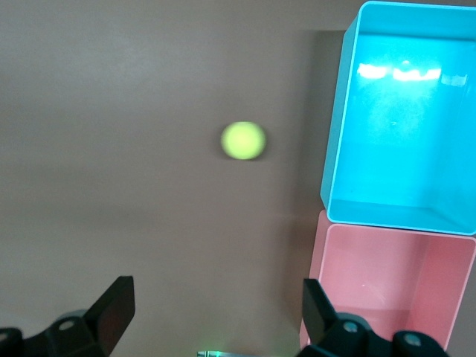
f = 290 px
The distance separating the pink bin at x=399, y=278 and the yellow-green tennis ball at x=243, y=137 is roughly 42.6 centimetres.
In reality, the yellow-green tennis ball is 8.3 centimetres wide.
